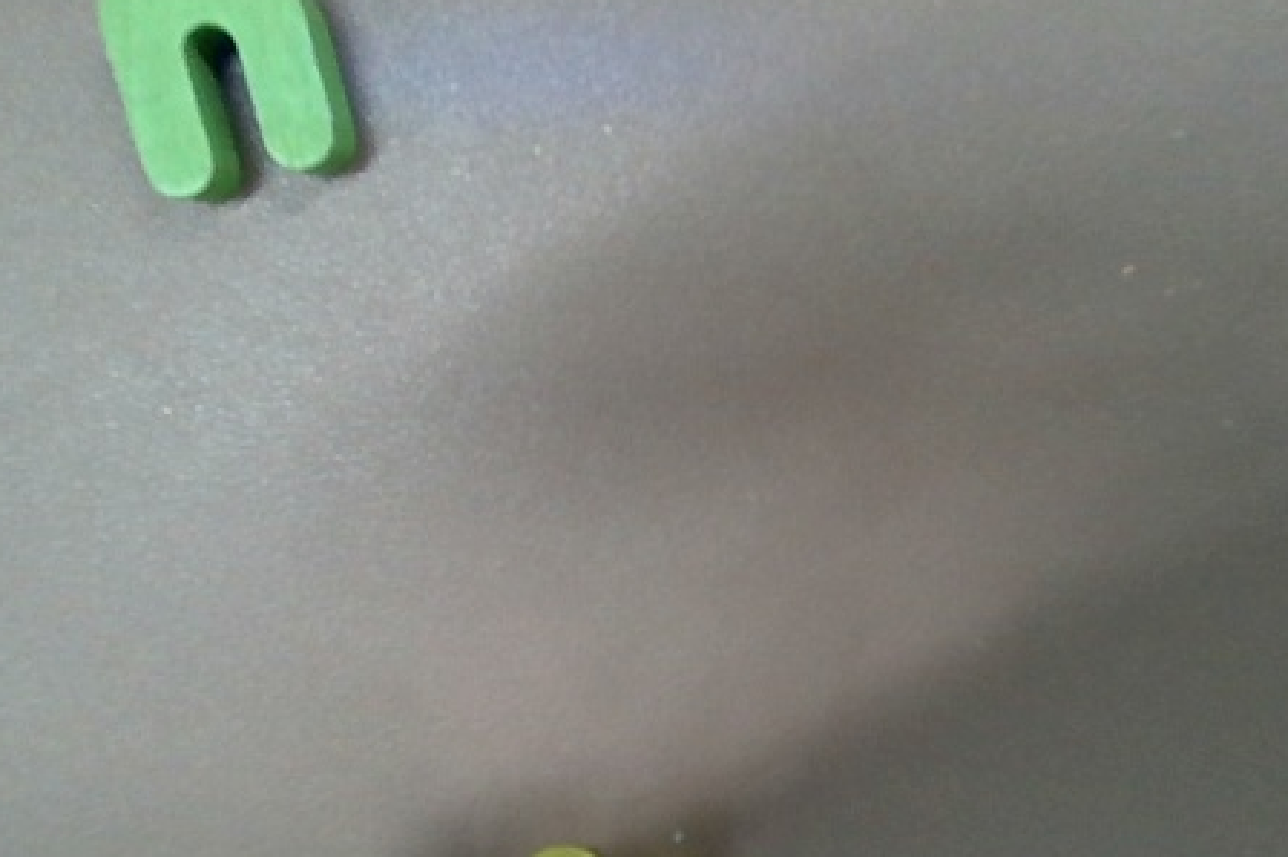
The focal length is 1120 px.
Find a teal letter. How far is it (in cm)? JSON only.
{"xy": [162, 15], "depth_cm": 12.4}
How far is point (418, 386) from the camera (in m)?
0.141
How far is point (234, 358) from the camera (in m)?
0.141
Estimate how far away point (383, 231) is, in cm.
13.7
